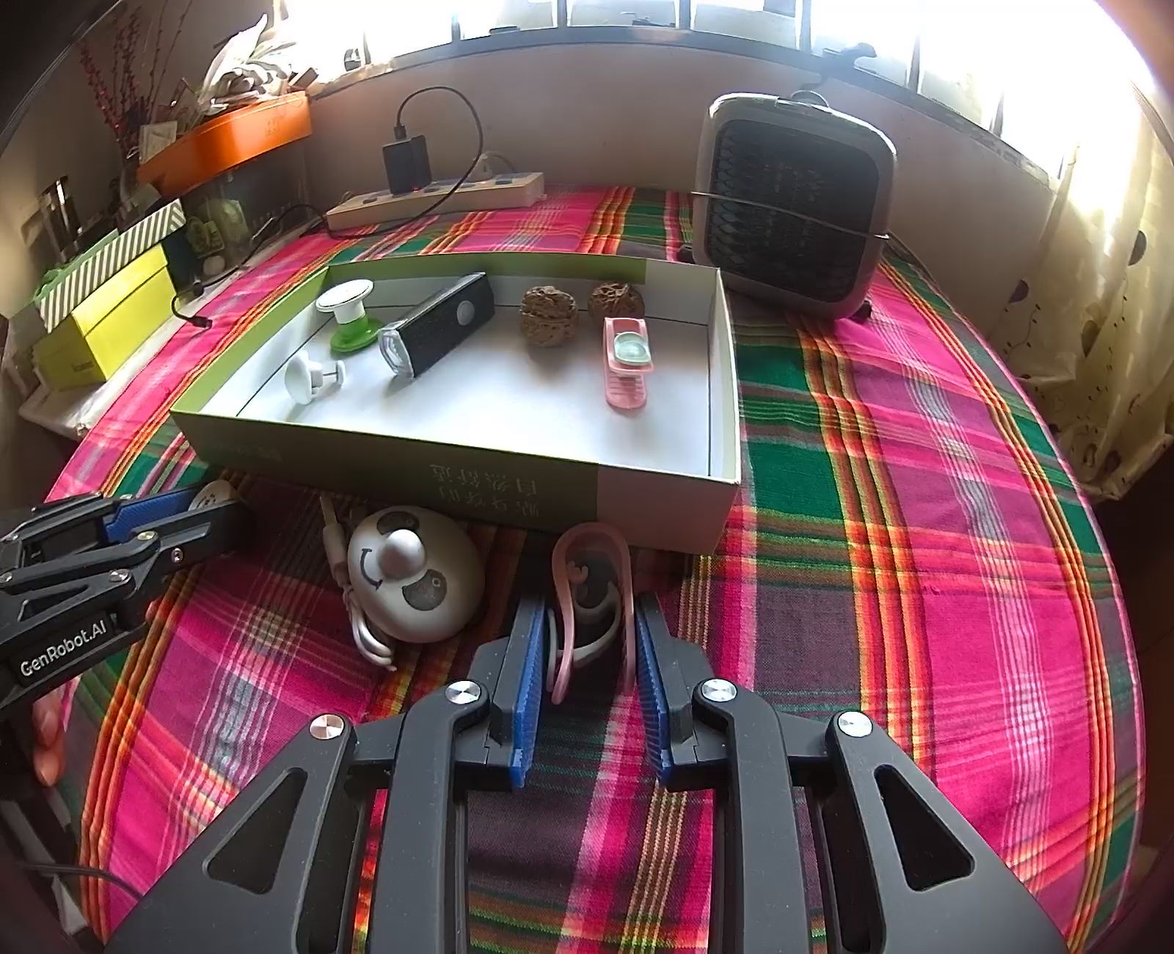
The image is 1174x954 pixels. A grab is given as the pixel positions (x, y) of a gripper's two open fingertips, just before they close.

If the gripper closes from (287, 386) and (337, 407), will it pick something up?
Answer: Yes

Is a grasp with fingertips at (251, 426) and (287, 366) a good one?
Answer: No

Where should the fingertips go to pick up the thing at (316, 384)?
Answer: [[277, 422], [363, 357]]

